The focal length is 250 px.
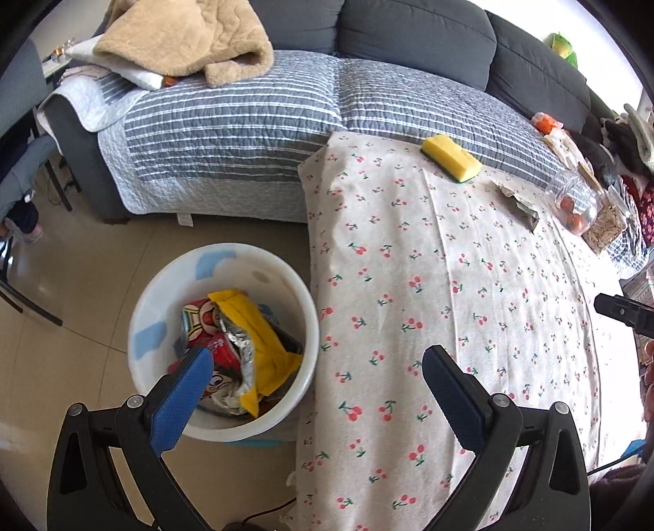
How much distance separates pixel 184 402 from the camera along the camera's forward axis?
0.075 metres

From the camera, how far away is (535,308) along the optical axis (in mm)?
214

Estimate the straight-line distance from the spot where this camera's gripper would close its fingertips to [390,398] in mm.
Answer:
89

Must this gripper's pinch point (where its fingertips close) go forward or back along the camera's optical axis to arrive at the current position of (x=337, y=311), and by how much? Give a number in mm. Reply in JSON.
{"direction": "forward", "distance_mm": 76}

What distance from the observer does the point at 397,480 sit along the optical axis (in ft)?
0.430

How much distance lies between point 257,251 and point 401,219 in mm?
157

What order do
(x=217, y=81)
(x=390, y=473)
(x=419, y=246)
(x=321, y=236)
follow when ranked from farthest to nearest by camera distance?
1. (x=217, y=81)
2. (x=321, y=236)
3. (x=419, y=246)
4. (x=390, y=473)

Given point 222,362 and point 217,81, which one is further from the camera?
point 217,81

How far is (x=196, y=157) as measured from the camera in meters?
0.399

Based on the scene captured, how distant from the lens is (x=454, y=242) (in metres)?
0.248

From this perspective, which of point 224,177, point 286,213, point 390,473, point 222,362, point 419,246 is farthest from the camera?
point 286,213

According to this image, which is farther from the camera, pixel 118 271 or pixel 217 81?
pixel 118 271

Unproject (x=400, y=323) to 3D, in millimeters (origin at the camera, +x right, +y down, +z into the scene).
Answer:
(67, 40, 200)

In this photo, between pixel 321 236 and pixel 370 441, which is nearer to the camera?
pixel 370 441

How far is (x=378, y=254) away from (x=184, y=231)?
0.578m

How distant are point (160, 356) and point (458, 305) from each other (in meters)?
0.306

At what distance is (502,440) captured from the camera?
0.043 meters

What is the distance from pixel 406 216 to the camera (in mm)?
262

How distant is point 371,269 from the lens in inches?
9.01

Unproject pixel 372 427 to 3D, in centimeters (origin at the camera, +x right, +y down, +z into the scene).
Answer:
(3.9, 11.2, 15.9)

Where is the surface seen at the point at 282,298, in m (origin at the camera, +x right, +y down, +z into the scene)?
(-0.039, 0.023, 0.260)

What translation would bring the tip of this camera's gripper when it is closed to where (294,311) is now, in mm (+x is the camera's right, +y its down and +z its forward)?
(-25, -1, 111)

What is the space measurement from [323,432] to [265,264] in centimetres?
15.6

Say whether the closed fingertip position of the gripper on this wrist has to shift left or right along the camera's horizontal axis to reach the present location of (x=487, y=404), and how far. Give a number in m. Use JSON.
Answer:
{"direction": "right", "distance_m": 0.054}

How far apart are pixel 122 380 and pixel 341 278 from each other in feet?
1.813

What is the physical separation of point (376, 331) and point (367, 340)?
0.012 meters

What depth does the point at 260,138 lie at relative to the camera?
1.211 feet
